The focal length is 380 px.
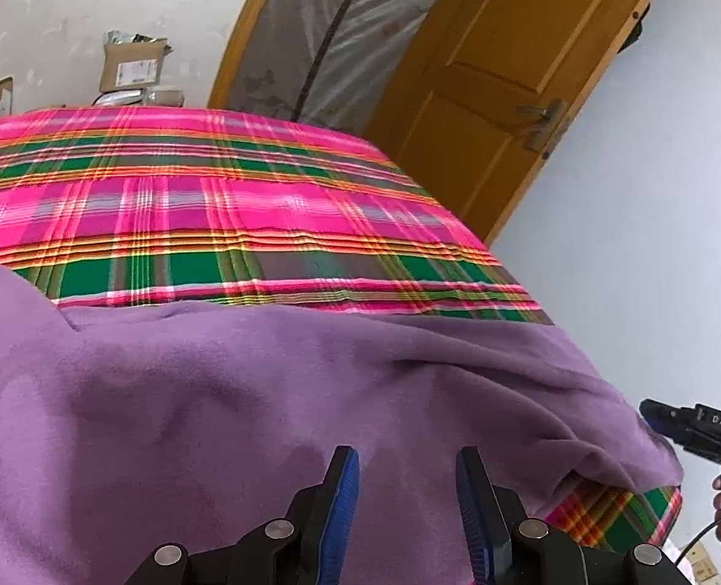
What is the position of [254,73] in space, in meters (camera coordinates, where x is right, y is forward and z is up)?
(-0.479, 1.407, 0.961)

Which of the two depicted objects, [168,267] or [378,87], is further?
[378,87]

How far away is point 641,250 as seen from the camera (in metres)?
0.94

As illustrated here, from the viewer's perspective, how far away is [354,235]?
0.36 meters

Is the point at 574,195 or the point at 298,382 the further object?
the point at 574,195

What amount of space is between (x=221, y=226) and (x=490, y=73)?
124.5 centimetres

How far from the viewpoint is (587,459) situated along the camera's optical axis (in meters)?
0.18

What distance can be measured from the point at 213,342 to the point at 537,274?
132.2cm

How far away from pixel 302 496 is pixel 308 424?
7.7 cm

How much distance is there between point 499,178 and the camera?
3.566 ft

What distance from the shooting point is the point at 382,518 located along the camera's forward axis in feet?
0.46

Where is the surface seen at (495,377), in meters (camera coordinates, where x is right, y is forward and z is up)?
(0.087, 0.229, -0.054)

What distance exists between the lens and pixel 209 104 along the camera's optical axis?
1176 mm

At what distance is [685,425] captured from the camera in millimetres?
240

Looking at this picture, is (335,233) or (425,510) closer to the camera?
(425,510)

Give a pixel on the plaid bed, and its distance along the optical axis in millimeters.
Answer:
(241, 213), 316 millimeters

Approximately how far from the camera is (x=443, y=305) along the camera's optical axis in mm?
313

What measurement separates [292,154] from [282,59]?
1.28 meters
